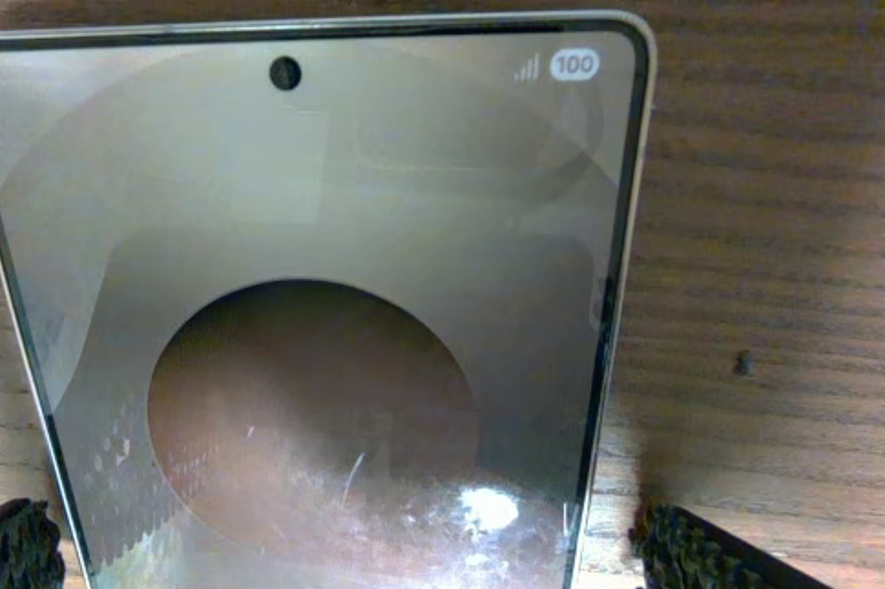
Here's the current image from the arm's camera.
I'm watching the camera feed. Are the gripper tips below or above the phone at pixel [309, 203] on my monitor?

below

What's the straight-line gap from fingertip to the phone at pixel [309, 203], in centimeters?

6 cm

